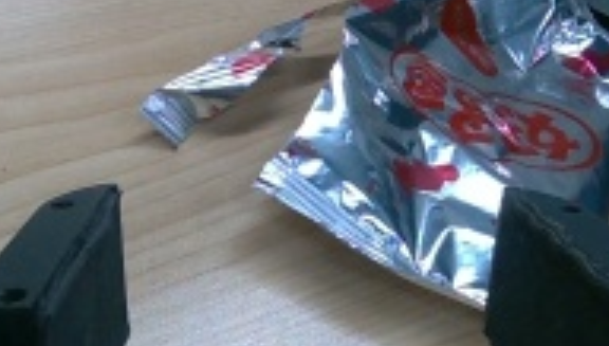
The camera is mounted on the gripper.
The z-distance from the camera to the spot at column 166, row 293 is 15.7 cm.
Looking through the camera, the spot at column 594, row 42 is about 24.8 cm away.
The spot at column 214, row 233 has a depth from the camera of 17.2 cm.
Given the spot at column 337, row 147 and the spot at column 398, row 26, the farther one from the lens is the spot at column 398, row 26.
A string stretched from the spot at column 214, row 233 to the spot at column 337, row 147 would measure 3.8 cm.
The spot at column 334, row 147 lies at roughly 17.3 cm from the camera.
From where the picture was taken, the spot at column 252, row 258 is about 17.0 cm away.
